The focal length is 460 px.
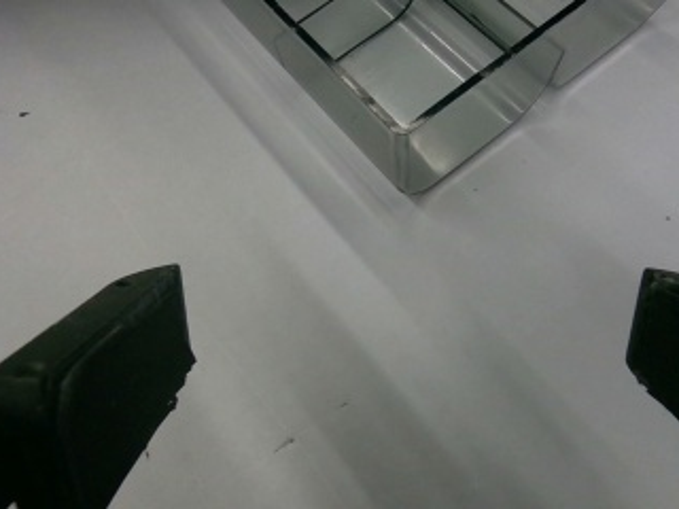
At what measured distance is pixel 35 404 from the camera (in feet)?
0.179

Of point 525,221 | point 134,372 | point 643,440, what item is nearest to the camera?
point 134,372

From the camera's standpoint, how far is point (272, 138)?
0.161m

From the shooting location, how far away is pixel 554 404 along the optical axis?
4.83 inches

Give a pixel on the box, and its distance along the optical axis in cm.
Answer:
(419,160), 12.0 cm

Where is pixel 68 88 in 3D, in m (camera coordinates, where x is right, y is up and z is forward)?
(-0.102, 0.063, 0.180)

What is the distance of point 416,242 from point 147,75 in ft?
0.395

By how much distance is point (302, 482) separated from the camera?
126mm

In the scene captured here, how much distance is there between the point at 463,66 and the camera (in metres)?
0.159

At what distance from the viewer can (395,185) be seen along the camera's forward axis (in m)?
0.139

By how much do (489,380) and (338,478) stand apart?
0.049m

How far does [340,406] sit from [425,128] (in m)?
0.079

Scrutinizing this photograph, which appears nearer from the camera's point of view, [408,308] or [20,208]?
[408,308]

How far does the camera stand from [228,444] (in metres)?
0.132

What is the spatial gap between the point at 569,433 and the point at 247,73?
0.158 meters

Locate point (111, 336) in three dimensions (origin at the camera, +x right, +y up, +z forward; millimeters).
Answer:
(-31, -11, 65)

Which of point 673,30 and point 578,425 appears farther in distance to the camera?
point 673,30

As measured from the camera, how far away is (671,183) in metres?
0.137
